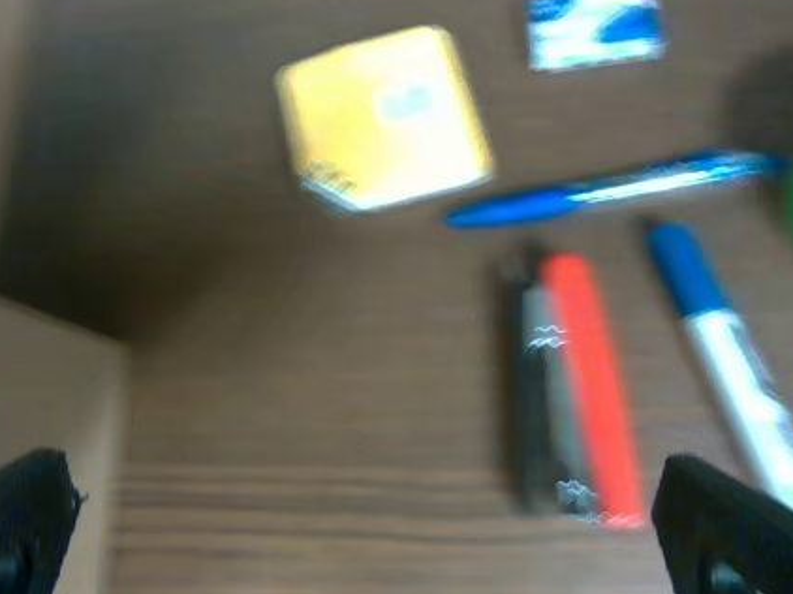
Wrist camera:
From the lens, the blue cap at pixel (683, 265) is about 246 millimetres away.
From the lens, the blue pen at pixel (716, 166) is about 259 millimetres away.
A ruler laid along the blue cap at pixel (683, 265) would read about 39 millimetres.
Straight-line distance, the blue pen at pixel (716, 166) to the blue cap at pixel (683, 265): 50 millimetres.
